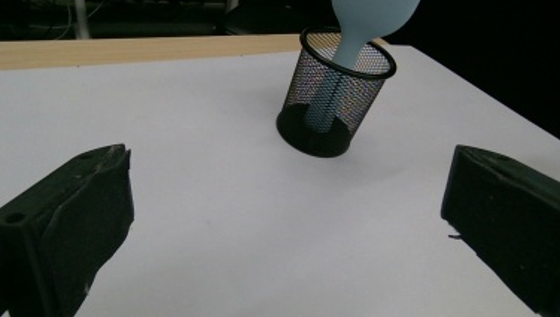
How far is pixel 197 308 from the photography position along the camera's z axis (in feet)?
0.64

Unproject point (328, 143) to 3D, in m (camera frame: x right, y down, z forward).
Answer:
(0.047, -0.015, 0.319)

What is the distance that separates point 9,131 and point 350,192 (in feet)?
0.96

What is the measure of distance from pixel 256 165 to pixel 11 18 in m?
1.57

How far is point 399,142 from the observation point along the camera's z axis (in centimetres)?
38.8

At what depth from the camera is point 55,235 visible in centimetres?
5.9

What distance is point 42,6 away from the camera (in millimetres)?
1630

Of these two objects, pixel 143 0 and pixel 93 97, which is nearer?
pixel 93 97

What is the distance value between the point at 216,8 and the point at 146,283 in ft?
7.68

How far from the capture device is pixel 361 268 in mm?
247

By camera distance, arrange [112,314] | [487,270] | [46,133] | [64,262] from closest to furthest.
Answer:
[64,262] → [112,314] → [46,133] → [487,270]

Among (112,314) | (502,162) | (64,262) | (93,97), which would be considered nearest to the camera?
(64,262)

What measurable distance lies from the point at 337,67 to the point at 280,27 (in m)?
0.96

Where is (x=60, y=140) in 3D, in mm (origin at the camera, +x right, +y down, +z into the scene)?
(-179, -15, 255)

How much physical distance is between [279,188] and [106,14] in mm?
1937

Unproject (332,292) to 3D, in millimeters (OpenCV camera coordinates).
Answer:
(37, 93, 227)

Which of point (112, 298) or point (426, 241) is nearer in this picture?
point (112, 298)

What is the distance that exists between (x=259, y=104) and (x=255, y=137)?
2.33 inches

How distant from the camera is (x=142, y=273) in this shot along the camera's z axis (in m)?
0.20

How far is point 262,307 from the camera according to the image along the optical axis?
0.676 ft

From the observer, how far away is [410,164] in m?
0.36

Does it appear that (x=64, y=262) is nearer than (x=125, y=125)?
Yes

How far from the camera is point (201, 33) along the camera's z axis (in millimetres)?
1885
